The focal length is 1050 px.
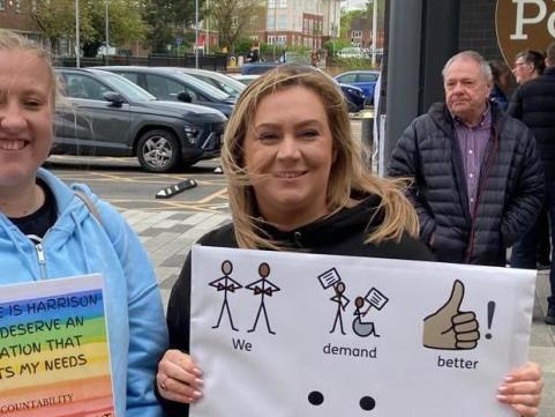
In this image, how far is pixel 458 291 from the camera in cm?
191

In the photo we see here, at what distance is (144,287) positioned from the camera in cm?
211

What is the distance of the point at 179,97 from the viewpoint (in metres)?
20.4

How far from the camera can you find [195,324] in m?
1.99

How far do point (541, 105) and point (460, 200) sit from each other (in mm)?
2795

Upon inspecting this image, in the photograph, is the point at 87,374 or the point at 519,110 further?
the point at 519,110

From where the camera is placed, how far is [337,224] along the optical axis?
81.9 inches

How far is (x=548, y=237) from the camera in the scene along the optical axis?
8.91 m

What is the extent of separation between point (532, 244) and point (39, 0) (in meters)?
56.3

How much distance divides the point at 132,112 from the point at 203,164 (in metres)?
2.53

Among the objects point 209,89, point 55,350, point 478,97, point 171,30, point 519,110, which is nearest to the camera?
point 55,350

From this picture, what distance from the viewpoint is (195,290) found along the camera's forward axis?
6.54 ft

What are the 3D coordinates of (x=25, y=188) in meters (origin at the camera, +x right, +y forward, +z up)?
(-0.48, 1.96, 0.04)

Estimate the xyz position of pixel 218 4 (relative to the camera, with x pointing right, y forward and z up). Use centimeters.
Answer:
(-414, 7358, 1400)

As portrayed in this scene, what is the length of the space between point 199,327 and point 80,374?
246 mm

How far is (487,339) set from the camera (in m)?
1.91

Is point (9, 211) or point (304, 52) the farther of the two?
point (304, 52)

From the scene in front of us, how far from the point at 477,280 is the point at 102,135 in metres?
17.1

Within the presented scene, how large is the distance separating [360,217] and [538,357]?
5.21 meters

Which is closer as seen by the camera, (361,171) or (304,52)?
(361,171)

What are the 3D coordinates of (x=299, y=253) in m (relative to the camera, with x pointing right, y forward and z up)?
(0.04, 1.96, -0.08)

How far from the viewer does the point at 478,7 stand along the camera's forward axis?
11631 mm

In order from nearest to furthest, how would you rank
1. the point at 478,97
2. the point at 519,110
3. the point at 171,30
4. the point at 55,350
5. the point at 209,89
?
1. the point at 55,350
2. the point at 478,97
3. the point at 519,110
4. the point at 209,89
5. the point at 171,30
